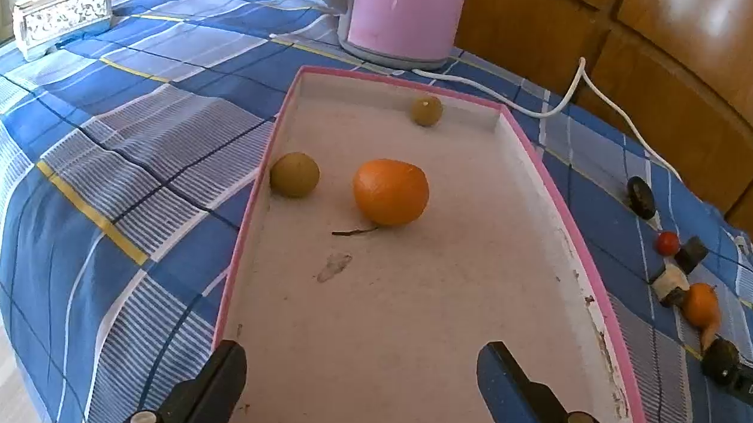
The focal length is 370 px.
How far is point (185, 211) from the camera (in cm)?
19.6
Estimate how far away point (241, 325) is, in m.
0.158
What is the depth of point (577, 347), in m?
0.179
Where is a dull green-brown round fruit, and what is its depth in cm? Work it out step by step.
Pixel: (295, 175)
Edges: (273, 164), (315, 185)
Apparent size = √((315 − 273)² + (185 − 164)²) = 47 px
True size ≈ 2.7 cm
Distance from the camera = focal length × true size / apparent size = 370 × 2.7 / 47 = 21.3 cm
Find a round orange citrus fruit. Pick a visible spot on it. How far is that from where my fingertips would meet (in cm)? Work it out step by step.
Where the fingertips would meet: pixel (359, 341), depth ≈ 13.1 cm
Round orange citrus fruit: pixel (391, 191), depth ≈ 19.1 cm
Forward = object depth − fingertip depth = 19.1 − 13.1 = 6.0 cm
Right of the fingertips ≈ 1.7 cm
Down from the fingertips ≈ -6.3 cm
Total distance = √(forward² + right² + down²) = √(6.0² + 1.7² + (-6.3)²) = 8.9 cm
